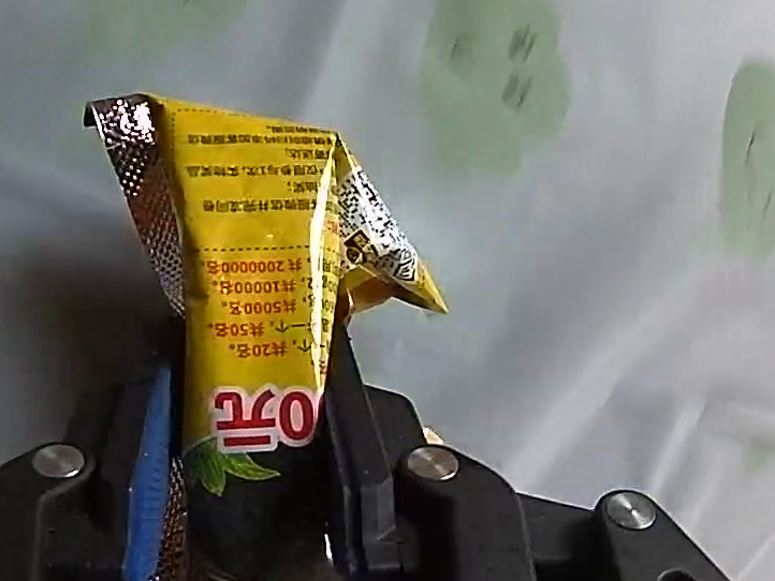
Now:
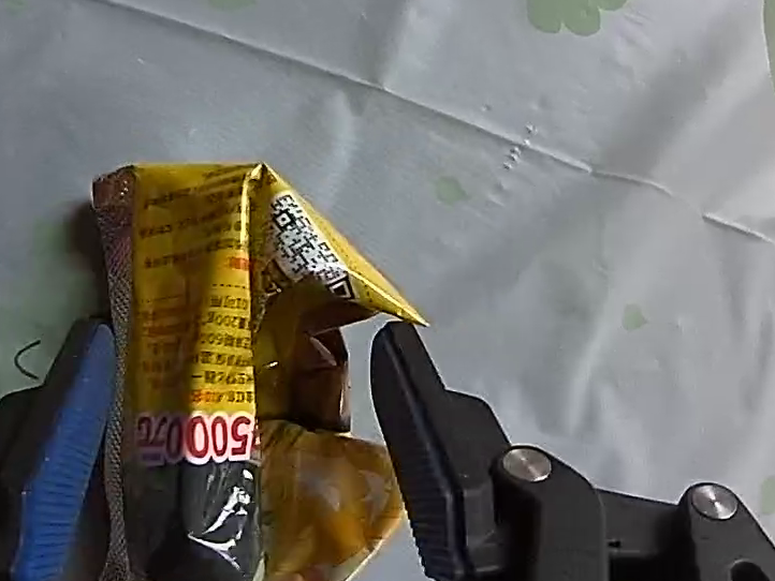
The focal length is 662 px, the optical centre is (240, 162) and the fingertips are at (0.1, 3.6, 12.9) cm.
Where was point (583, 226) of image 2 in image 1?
[471, 420]
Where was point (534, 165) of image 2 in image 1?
[414, 363]
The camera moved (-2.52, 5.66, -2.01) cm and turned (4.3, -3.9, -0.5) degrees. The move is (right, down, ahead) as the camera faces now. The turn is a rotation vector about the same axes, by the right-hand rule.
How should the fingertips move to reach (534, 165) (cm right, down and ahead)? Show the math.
Match in image 1: (414, 363)
Lens distortion: noticeable, but triangulation still works here
Corrected for the turn = (414, 363) rotated by (-4.3, 3.9, 0.5) degrees = (466, 425)
Shift in y = 425 - 165 = 260 px
Pixels from centre = 425 - 162 = 263 px
Depth = (focal length * move down - pixels from centre * move ahead) / shift = (662 * 5.66 - 263 * (-2.01)) / 260 = (3746.92 - (-528.63)) / 260 = 4275.55 / 260 = 16.4 cm
Right of the camera ≈ 7.9 cm
Down from the camera ≈ 0.1 cm
From the fingertips = (right, down, depth) - fingertips = (7.9, 0.1, 16.4) - (0.1, 3.6, 12.9) = (7.8, -3.5, 3.5) cm
Would closing now pinch that exact spot? no
